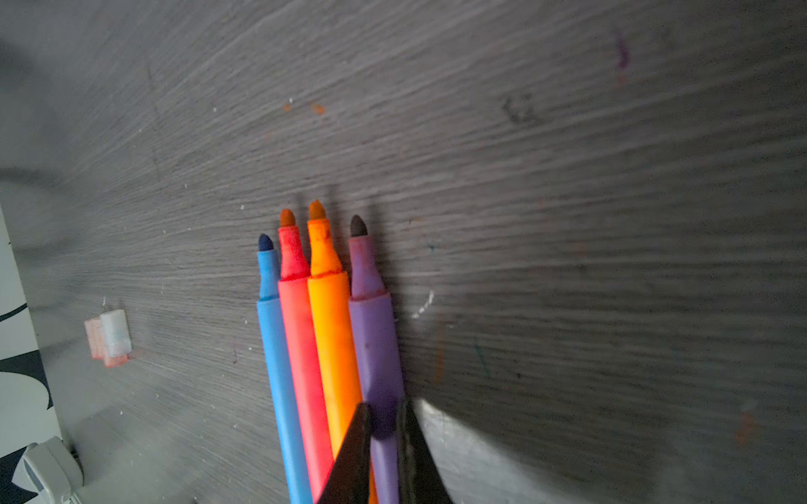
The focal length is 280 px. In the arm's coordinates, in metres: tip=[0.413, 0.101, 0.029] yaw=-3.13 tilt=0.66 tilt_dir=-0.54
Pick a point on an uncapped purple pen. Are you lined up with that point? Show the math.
Uncapped purple pen: at (375, 340)
Going straight down, the gripper lands at: (387, 410)
Error right in the picture ≈ -0.004 m
Error up in the picture ≈ 0.023 m
Picture right, in the arm's axes = (cos(yaw), sin(yaw)) = (cos(-3.13), sin(-3.13)) = (-1.000, -0.012)
Picture up, in the arm's axes = (-sin(yaw), cos(yaw)) = (0.012, -1.000)
Move = error right · picture right + error up · picture up = -0.004 · (-1.000, -0.012) + 0.023 · (0.012, -1.000) = (0.004, -0.023) m
Target = tip + move = (0.413, 0.101) + (0.004, -0.023) = (0.417, 0.078) m
Distance to move = √(0.004² + (-0.023)²) = 0.023 m
Lined up (within 0.02 m)? 0.023 ≥ 0.02, so no
